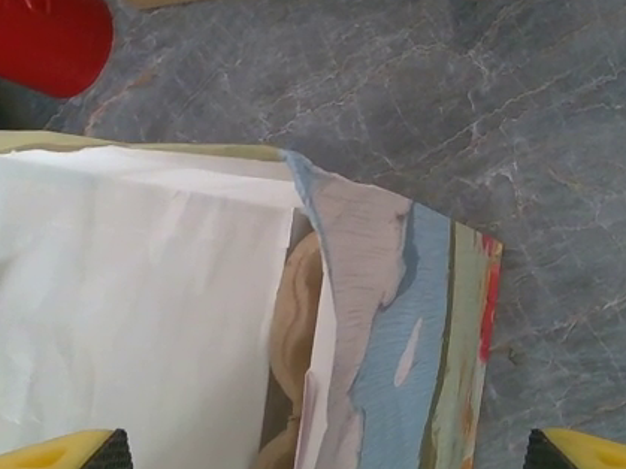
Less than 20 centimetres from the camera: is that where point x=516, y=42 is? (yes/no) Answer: no
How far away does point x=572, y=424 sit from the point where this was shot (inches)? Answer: 12.0
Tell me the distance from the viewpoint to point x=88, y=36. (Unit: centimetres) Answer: 43.6
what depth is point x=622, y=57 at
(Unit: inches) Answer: 12.1
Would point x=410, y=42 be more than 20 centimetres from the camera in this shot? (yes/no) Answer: yes
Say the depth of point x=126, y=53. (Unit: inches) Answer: 17.7
